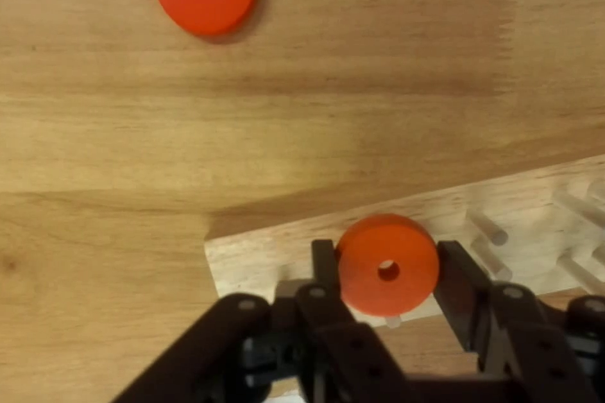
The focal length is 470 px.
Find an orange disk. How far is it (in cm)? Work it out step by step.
Pixel: (387, 250)
Endpoints: (384, 214), (393, 315)
Size in the image = √((393 − 384)² + (315 − 214)²) = 101 px
Physical size ≈ 3.5 cm
Depth = focal length × physical size / size in the image = 470 × 3.5 / 101 = 16.3 cm
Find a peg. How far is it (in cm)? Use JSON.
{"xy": [587, 212], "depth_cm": 17.5}
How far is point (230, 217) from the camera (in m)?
0.20
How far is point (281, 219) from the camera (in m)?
0.19
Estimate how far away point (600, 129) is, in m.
0.18
